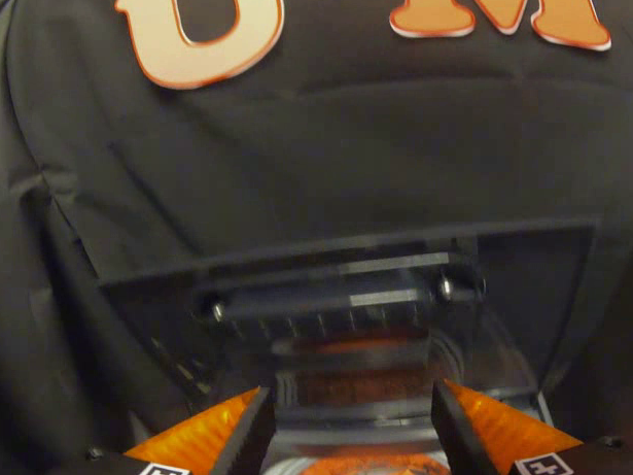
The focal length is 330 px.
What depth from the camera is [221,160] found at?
51.8 cm

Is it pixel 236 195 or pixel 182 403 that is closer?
pixel 236 195

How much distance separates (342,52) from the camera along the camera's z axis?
1.268 feet

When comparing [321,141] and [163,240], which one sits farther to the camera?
[163,240]

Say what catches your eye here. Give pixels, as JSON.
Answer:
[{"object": "lid", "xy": [351, 298]}]

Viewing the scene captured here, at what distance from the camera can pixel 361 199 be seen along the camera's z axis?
515 mm

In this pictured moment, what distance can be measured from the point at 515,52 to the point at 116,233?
0.789 m

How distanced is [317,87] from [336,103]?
1.52 inches

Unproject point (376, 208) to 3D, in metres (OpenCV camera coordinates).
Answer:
(0.094, -0.053, 0.520)

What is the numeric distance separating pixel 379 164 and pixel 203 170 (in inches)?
11.49

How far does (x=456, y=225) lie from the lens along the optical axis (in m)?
0.513

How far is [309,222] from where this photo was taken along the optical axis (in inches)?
21.91

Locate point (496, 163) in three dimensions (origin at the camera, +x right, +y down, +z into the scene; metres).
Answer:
(0.271, -0.134, 0.441)

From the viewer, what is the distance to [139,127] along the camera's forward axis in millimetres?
504

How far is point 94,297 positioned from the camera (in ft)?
1.903

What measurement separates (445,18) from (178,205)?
56.7 centimetres

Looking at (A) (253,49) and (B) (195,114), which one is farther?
(B) (195,114)

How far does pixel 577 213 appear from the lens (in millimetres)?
454
